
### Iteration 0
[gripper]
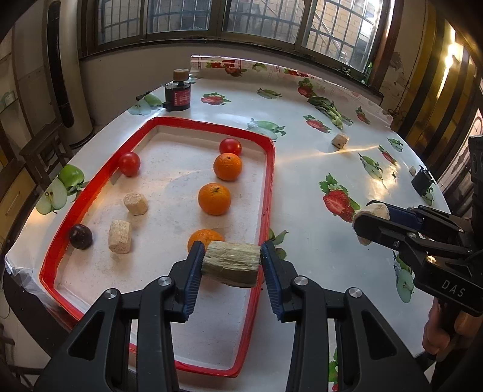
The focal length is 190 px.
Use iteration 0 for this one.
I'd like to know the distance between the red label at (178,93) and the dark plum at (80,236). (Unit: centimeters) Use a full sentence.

As the crow flies, the red label at (178,93) to the dark plum at (80,236) is 32.5 centimeters.


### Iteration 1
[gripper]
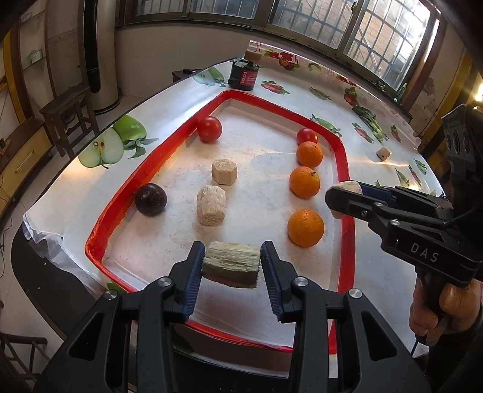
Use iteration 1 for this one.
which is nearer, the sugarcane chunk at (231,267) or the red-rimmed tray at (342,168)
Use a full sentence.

Between the red-rimmed tray at (342,168) and the sugarcane chunk at (231,267), the nearer to the camera turns out to be the sugarcane chunk.

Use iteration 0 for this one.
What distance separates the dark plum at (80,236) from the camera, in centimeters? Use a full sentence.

The dark plum at (80,236) has a depth from the camera of 14.3 centimeters.

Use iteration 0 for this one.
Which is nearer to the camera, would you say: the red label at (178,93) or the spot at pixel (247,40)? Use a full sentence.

The red label at (178,93) and the spot at pixel (247,40) differ in depth, and the closer of them is the red label at (178,93).

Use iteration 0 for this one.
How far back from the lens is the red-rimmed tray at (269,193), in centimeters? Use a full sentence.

The range from the camera to the red-rimmed tray at (269,193) is 20.3 centimeters.

